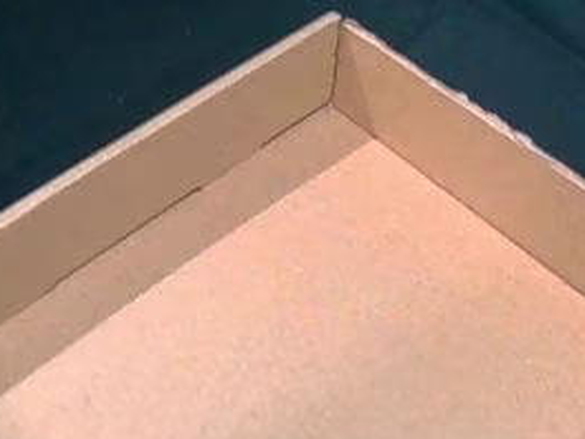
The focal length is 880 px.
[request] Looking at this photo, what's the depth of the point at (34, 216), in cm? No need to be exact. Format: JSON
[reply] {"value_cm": 26}
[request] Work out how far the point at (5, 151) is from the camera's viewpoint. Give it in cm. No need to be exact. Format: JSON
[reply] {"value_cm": 32}
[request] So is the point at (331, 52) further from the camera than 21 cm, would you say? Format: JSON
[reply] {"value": true}
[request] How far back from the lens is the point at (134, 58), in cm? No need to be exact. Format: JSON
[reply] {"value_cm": 36}
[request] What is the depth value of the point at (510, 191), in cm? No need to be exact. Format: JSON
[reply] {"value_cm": 30}
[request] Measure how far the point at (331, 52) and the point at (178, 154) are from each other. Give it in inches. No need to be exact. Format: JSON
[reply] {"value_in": 3}
